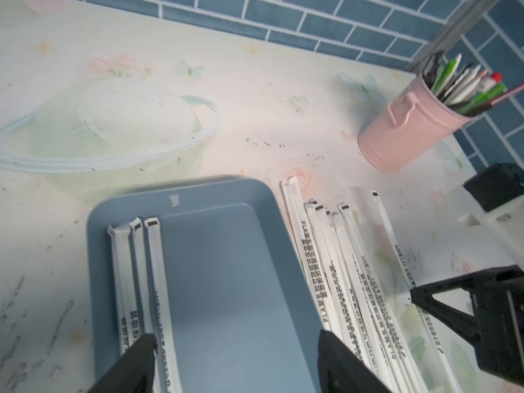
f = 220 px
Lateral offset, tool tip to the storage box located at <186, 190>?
The TCP must translate sideways to align with the storage box located at <186, 190>, by 5.1 centimeters to the left.
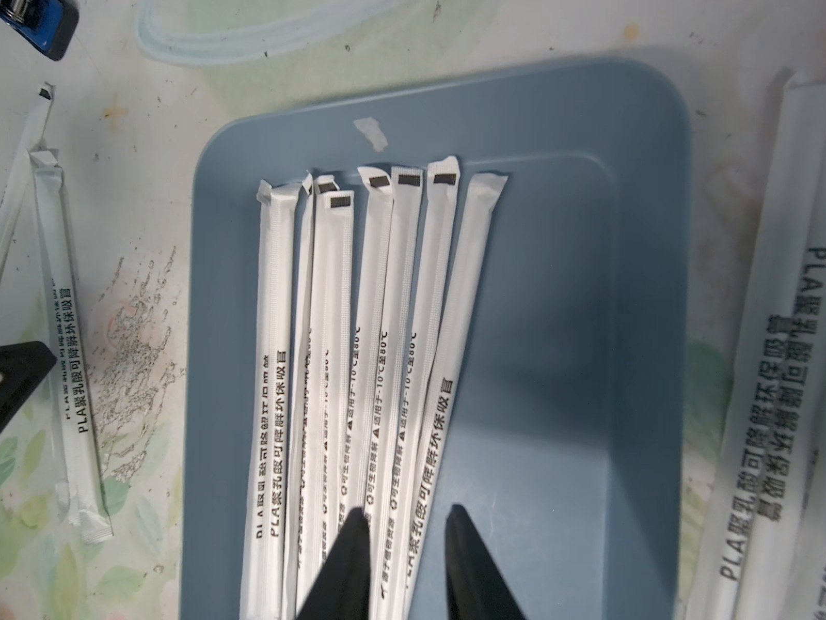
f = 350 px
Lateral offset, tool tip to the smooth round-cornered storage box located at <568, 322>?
The TCP must translate sideways to align with the smooth round-cornered storage box located at <568, 322>, by 7.2 centimeters to the right.
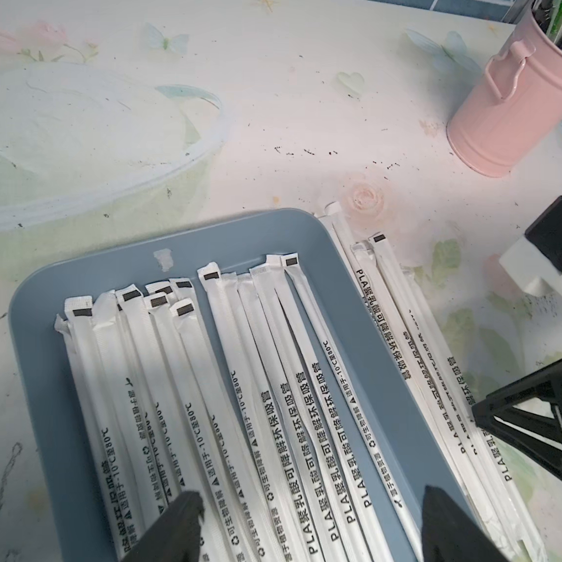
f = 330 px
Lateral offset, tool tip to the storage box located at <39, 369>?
The TCP must translate sideways to align with the storage box located at <39, 369>, by 13.5 centimeters to the left.
